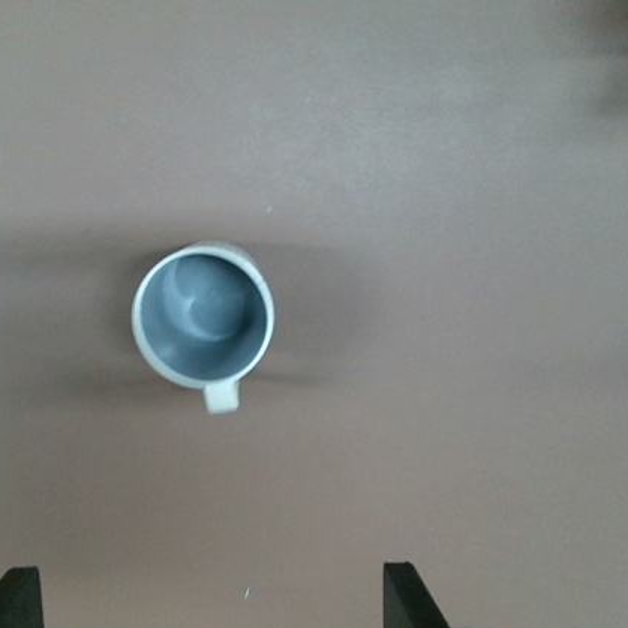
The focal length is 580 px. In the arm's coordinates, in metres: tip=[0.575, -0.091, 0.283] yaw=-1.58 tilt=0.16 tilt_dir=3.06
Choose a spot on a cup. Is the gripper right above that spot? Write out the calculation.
Cup: at (204, 311)
Spot straight below the gripper: (234, 372)
Offset right in the picture ≈ -0.024 m
Offset up in the picture ≈ 0.022 m
Picture right, in the arm's axes = (cos(yaw), sin(yaw)) = (cos(-1.58), sin(-1.58)) = (-0.009, -1.000)
Picture up, in the arm's axes = (-sin(yaw), cos(yaw)) = (1.000, -0.009)
Move = offset right × picture right + offset up × picture up = -0.024 × (-0.009, -1.000) + 0.022 × (1.000, -0.009) = (0.022, 0.024) m
New position = tip + move = (0.575, -0.091) + (0.022, 0.024) = (0.597, -0.067) m
Length of the move = √(0.022² + 0.024²) = 0.033 m
Lined up (within 0.02 m)? 0.033 ≥ 0.02, so no
